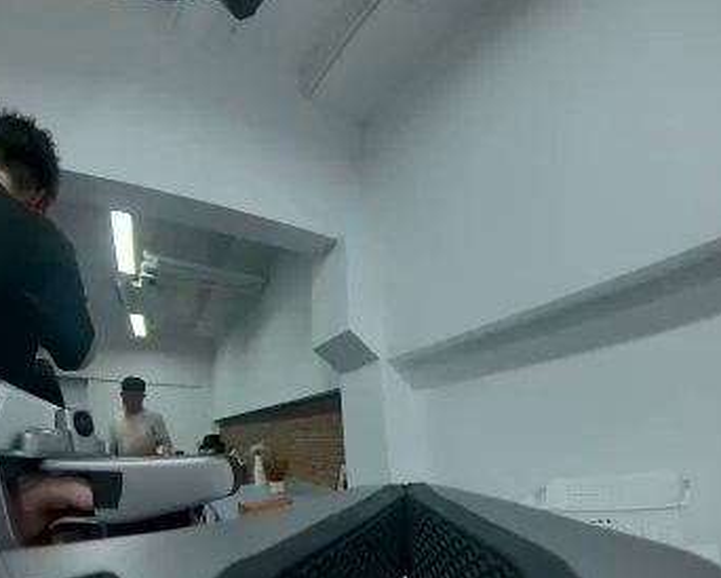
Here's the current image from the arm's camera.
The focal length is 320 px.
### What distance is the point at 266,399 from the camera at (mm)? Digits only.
3054

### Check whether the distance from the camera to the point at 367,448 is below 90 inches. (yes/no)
Yes

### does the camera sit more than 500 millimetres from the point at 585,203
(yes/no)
Yes

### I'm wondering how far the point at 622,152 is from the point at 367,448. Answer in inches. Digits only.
61.9

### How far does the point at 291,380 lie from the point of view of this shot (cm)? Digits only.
256.8

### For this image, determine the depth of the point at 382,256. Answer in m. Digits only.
1.657

